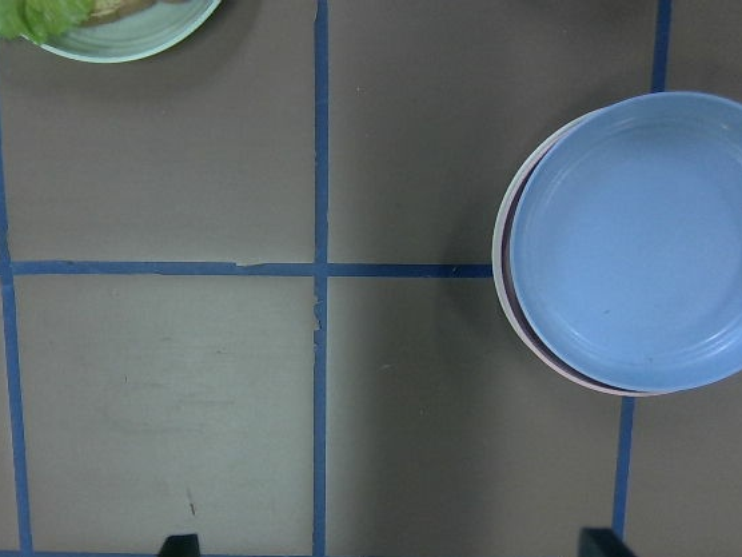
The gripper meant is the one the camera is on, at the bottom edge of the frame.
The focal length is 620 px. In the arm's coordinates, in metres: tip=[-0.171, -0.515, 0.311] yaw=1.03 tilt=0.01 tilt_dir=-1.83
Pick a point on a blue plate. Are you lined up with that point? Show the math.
Blue plate: pixel (634, 246)
Where the gripper would land: (360, 349)
Error right in the image: about 0.203 m
Error up in the image: about 0.075 m
Image right, in the arm's axes = (cos(yaw), sin(yaw)) = (cos(1.03), sin(1.03)) = (0.515, 0.857)
Image up, in the arm's axes = (-sin(yaw), cos(yaw)) = (-0.857, 0.515)
Move = error right * image right + error up * image up = 0.203 * (0.515, 0.857) + 0.075 * (-0.857, 0.515) = (0.040, 0.213) m
Goal = tip + move = (-0.171, -0.515) + (0.040, 0.213) = (-0.131, -0.302) m
Length of the move = sqrt(0.040^2 + 0.213^2) = 0.217 m
Lined up (within 0.02 m)? 0.217 >= 0.02, so no
